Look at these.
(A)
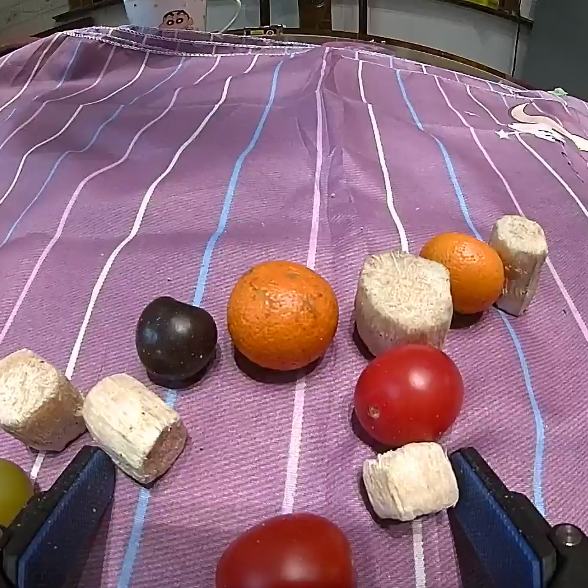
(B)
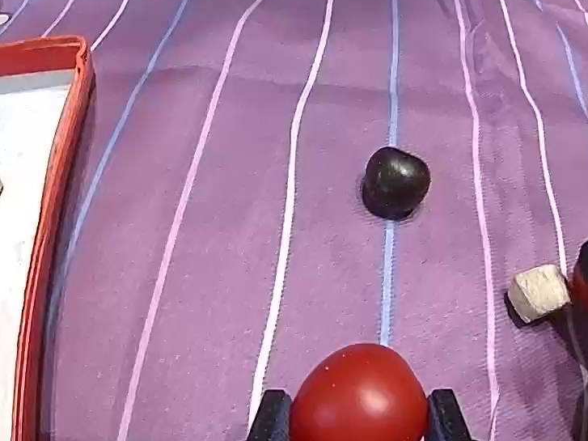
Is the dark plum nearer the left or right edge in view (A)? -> Left.
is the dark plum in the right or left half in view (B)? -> Right.
